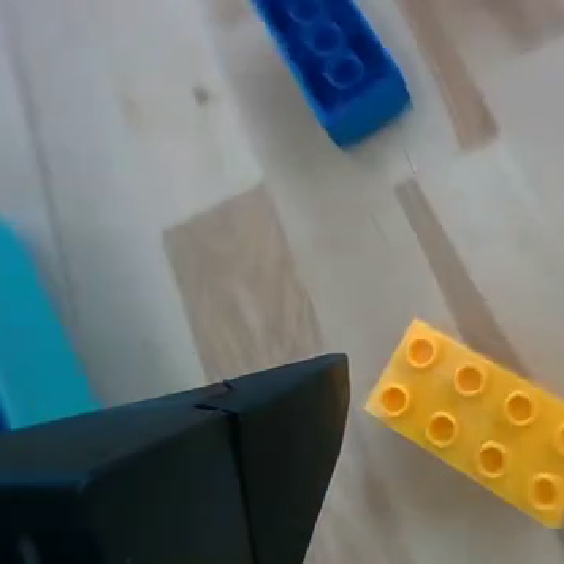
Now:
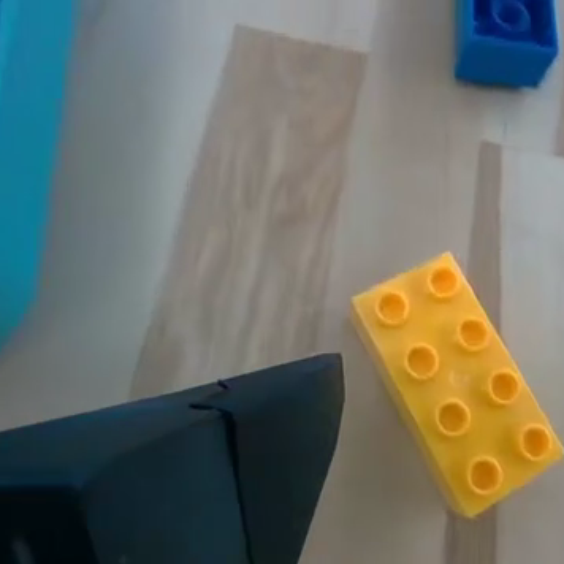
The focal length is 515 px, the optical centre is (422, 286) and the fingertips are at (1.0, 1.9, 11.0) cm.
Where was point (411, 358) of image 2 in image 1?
[432, 432]
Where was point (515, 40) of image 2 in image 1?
[360, 92]
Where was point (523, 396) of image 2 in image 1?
[543, 404]
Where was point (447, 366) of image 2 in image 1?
[464, 419]
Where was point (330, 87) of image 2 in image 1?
[254, 229]
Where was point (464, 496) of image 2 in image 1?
[540, 516]
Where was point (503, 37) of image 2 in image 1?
[348, 99]
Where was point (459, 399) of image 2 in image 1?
[489, 441]
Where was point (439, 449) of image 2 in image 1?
[499, 489]
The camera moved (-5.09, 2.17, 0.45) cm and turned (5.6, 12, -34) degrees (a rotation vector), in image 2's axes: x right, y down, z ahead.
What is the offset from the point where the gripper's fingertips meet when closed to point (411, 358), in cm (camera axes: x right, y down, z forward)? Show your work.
Match in image 1: (432, 432)
Lens distortion: small
With the camera's turn undone = (432, 432) rotated by (-5.6, -12, 34) degrees = (222, 438)
Parallax in x = 222 - 411 = -189 px
Pixels from centre = 222 - 422 = -200 px
Depth = (focal length * move right - pixels from centre * move ahead) / parallax = (515 * (-5.09) - (-200) * 0.45) / (-189) = (-2621.35 - (-90)) / (-189) = -2531.35 / (-189) = 13.4 cm
Right of the camera = (x - centre x) * depth / focal length = (411 - 422) * 13.4 / 515 = -0.3 cm
Down from the camera = (y - centre y) * depth / focal length = (358 - 286) * 13.4 / 515 = 1.9 cm
From the fingertips = (right, down, depth) - fingertips = (-0.3, 1.9, 13.4) - (1.0, 1.9, 11.0) = (-1.3, 0.0, 2.4) cm
Between the fingers? no
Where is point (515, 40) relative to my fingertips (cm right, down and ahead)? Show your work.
Match in image 1: (360, 92)
Lens distortion: small
With the camera's turn undone = (360, 92) rotated by (-5.6, -12, 34) degrees = (363, 109)
Parallax in x = 363 - 515 = -152 px
Pixels from centre = 363 - 422 = -59 px
Depth = (focal length * move right - pixels from centre * move ahead) / parallax = (515 * (-5.09) - (-59) * 0.45) / (-152) = (-2621.35 - (-26.55)) / (-152) = -2594.8 / (-152) = 17.1 cm
Right of the camera = (x - centre x) * depth / focal length = (515 - 422) * 17.1 / 515 = 3.1 cm
Down from the camera = (y - centre y) * depth / focal length = (40 - 286) * 17.1 / 515 = -8.2 cm
From the fingertips = (right, down, depth) - fingertips = (3.1, -8.2, 17.1) - (1.0, 1.9, 11.0) = (2.1, -10.1, 6.1) cm
Between the fingers? no
